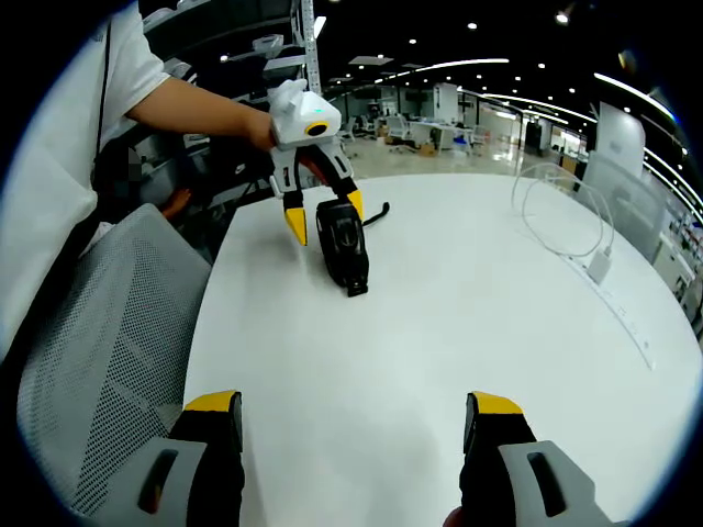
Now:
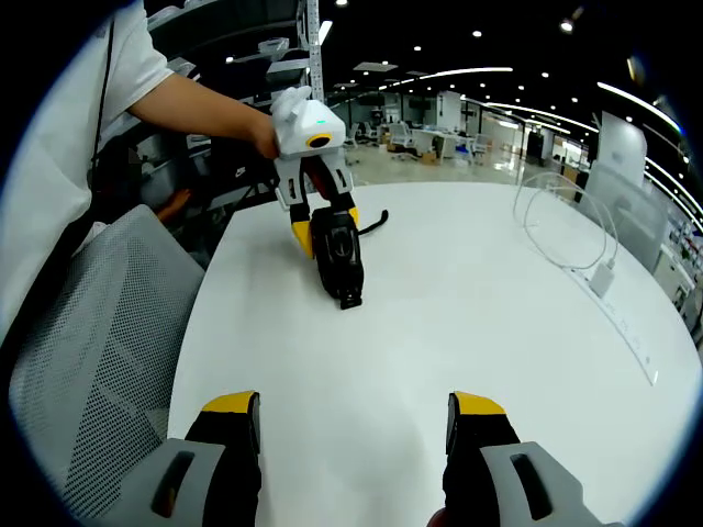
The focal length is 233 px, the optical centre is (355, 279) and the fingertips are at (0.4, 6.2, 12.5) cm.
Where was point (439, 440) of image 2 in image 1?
[456, 439]
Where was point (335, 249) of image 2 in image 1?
[341, 239]
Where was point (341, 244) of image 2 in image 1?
[346, 234]
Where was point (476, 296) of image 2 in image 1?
[476, 286]
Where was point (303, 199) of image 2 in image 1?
[297, 186]
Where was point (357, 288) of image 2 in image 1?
[363, 276]
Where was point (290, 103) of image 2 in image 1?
[288, 94]
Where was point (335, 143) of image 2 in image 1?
[332, 131]
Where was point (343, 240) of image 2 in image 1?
[348, 231]
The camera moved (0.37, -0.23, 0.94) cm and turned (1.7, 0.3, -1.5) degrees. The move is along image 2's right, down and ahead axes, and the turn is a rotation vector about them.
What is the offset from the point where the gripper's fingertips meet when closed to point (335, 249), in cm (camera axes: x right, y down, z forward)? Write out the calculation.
Match in image 1: (341, 239)
Lens distortion: small
Without the rotation = (341, 239) rotated by (-1.7, -0.3, 1.5) degrees = (341, 246)
Parallax in x = 341 - 335 = 6 px, too small to triangulate
Depth ~ 22.8 cm
Right of the camera = (x - centre x) * depth / focal length = (335 - 355) * 22.8 / 233 = -2.0 cm
Down from the camera = (y - centre y) * depth / focal length = (249 - 279) * 22.8 / 233 = -2.9 cm
From the fingertips = (right, down, depth) - fingertips = (-2.0, -2.9, 22.8) - (0.4, 6.2, 12.5) = (-2.4, -9.1, 10.3) cm
Between the fingers? no
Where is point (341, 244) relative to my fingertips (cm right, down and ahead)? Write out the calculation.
Match in image 1: (346, 234)
Lens distortion: small
Without the rotation = (346, 234) rotated by (-1.7, -0.3, 1.5) degrees = (346, 241)
Parallax in x = 346 - 341 = 5 px, too small to triangulate
Depth ~ 22.8 cm
Right of the camera = (x - centre x) * depth / focal length = (341 - 355) * 22.8 / 233 = -1.4 cm
Down from the camera = (y - centre y) * depth / focal length = (244 - 279) * 22.8 / 233 = -3.4 cm
From the fingertips = (right, down, depth) - fingertips = (-1.4, -3.4, 22.8) - (0.4, 6.2, 12.5) = (-1.8, -9.6, 10.3) cm
Between the fingers? no
